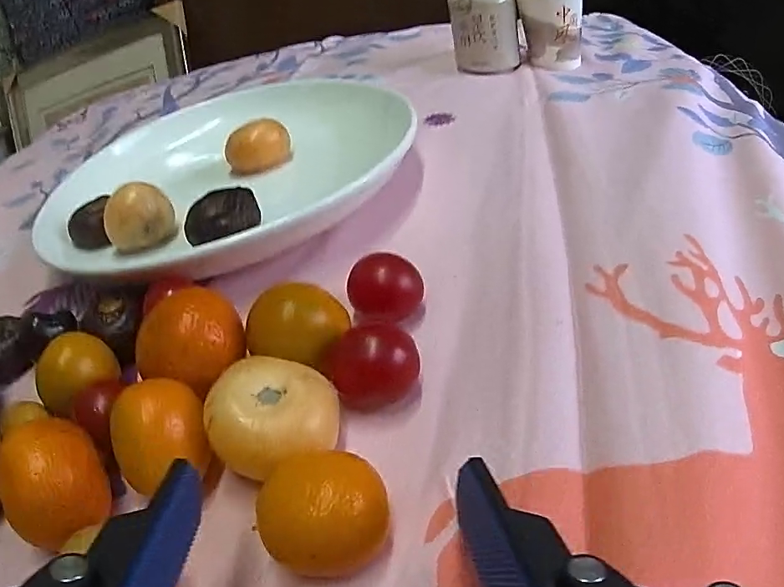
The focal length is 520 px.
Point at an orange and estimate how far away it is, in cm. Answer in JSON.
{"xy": [320, 508], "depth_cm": 12.7}
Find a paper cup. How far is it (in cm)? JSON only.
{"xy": [547, 7], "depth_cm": 36.8}
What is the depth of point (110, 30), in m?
1.176
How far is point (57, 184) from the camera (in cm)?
45.6
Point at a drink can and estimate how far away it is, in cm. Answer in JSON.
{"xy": [483, 11], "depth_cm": 38.3}
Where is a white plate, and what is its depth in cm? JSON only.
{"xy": [353, 135], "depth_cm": 33.4}
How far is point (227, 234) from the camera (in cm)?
24.6
